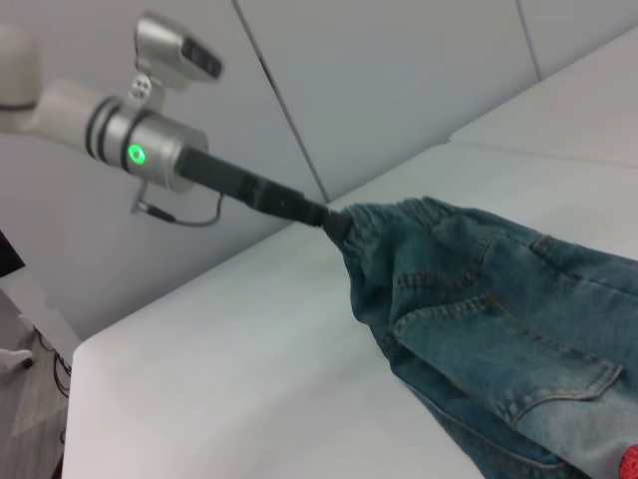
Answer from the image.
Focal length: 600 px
[INFO] closest to lens, the shorts located at (478, 300) or the spot at (290, 233): shorts located at (478, 300)
[INFO] direct distance the shorts located at (478, 300)–the grey panelled wall located at (398, 80) (centimeters): 46.0
[INFO] distance camera to the grey panelled wall located at (398, 80) (centimeters): 84.8
[INFO] more remote of the spot at (125, 396) and the spot at (86, 356): spot at (86, 356)
[INFO] camera-to-spot at (420, 391) distance (centimeters): 42.8
[INFO] 3D dist the spot at (420, 391) to the spot at (290, 233) (centimeters): 46.1
